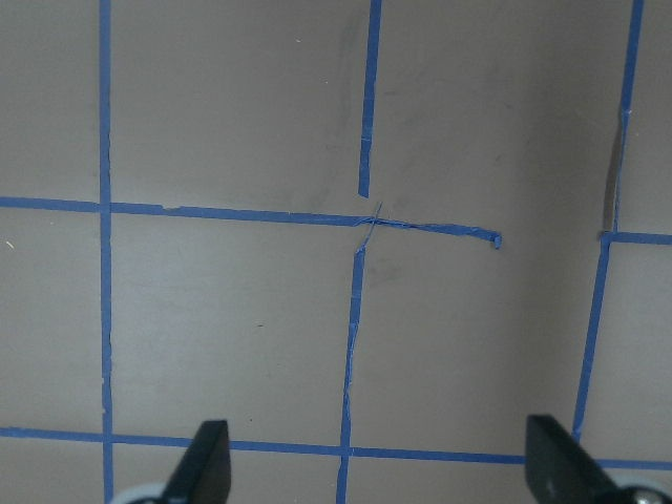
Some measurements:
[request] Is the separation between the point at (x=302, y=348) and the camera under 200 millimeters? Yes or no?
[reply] no
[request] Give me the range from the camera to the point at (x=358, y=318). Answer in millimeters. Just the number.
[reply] 483
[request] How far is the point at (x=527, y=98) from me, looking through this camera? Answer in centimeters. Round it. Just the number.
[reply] 45
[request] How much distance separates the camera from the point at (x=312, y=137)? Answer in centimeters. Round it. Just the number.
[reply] 46
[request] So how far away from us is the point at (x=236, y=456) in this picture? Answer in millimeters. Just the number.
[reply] 506
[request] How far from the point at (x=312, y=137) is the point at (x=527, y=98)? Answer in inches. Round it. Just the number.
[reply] 8
